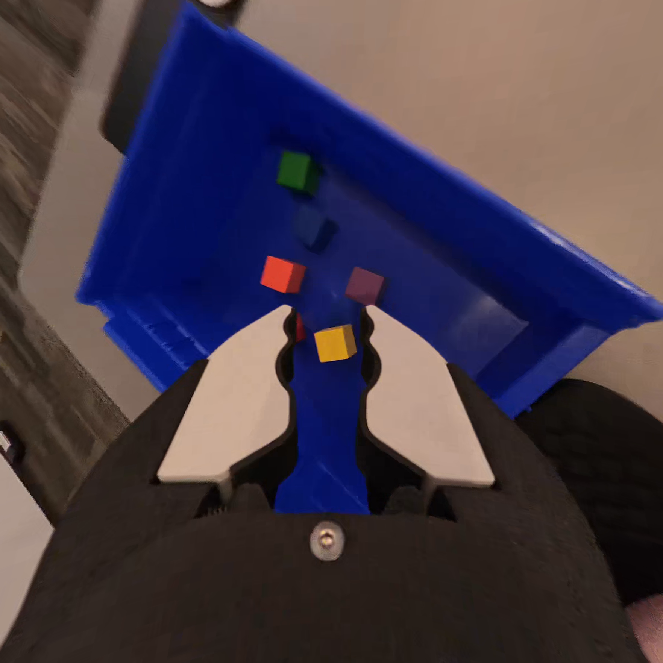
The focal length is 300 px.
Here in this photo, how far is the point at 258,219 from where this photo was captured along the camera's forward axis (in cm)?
28.2

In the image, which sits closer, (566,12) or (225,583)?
(225,583)

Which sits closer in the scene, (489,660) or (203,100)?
(489,660)

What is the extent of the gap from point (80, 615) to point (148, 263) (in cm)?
26.7

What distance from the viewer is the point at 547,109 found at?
0.20 m

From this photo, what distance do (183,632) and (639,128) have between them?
0.30m

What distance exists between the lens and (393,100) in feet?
0.75

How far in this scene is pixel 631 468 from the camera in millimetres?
190

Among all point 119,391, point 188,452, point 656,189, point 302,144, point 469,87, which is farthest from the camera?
point 119,391

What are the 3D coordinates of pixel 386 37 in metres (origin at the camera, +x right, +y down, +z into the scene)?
(0.041, -0.220, 0.223)

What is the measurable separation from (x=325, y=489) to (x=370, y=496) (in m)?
0.04

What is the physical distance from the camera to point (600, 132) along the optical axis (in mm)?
188

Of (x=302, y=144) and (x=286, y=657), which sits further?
(x=302, y=144)

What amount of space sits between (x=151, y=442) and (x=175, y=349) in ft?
0.65

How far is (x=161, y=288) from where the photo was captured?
0.942 ft

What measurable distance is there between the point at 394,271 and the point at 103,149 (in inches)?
14.39

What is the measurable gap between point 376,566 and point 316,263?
0.24 m

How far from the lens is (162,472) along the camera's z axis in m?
0.06

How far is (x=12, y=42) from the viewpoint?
1478mm

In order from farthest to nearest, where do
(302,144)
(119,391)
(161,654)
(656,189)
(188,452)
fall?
1. (119,391)
2. (302,144)
3. (656,189)
4. (188,452)
5. (161,654)

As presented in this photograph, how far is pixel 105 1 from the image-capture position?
31.4 cm

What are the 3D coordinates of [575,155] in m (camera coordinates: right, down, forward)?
(0.157, -0.114, 0.194)

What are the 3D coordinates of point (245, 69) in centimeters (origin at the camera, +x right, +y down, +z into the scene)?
(-5.5, -16.7, 19.0)
